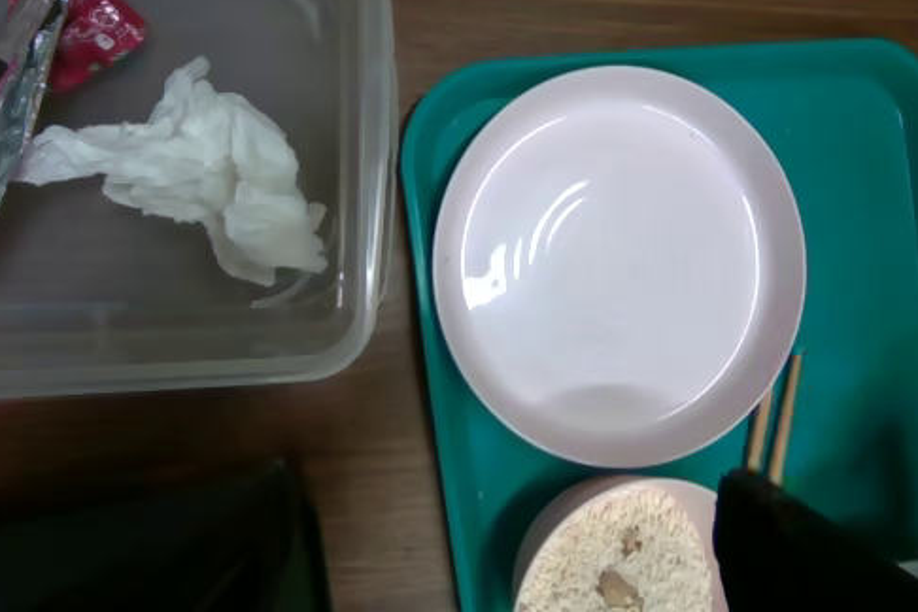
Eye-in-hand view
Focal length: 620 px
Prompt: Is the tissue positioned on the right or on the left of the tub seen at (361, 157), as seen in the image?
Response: Left.

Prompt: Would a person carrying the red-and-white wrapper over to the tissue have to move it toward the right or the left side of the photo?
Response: Right.

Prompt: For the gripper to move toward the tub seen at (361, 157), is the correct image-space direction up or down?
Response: Up.

